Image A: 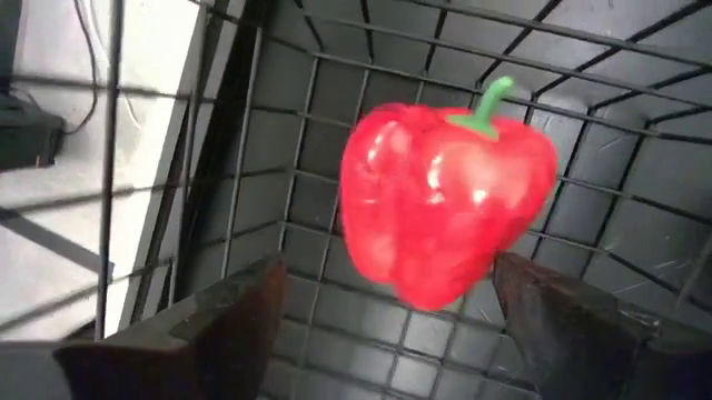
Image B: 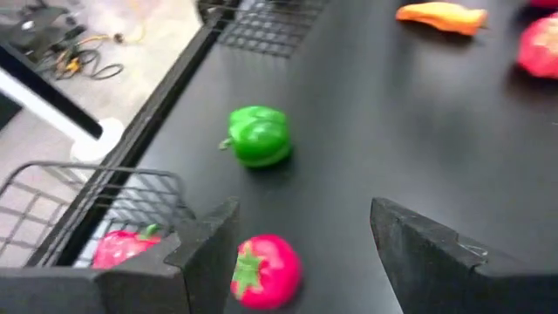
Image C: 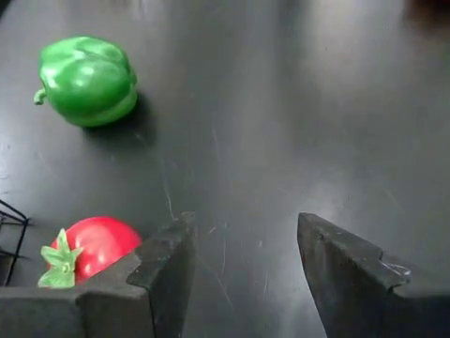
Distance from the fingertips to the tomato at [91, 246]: 12.9 cm.
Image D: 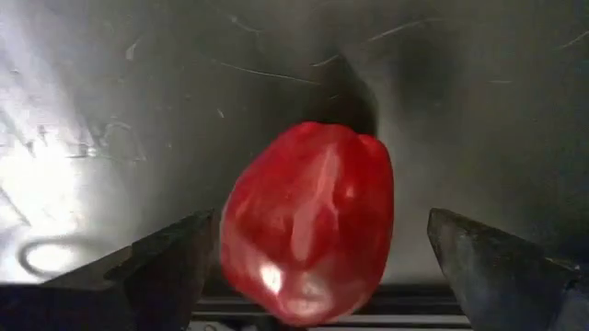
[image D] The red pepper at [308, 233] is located 1.0 cm from the end effector's fingertips.
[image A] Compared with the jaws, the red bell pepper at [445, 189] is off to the right.
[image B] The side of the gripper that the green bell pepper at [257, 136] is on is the left.
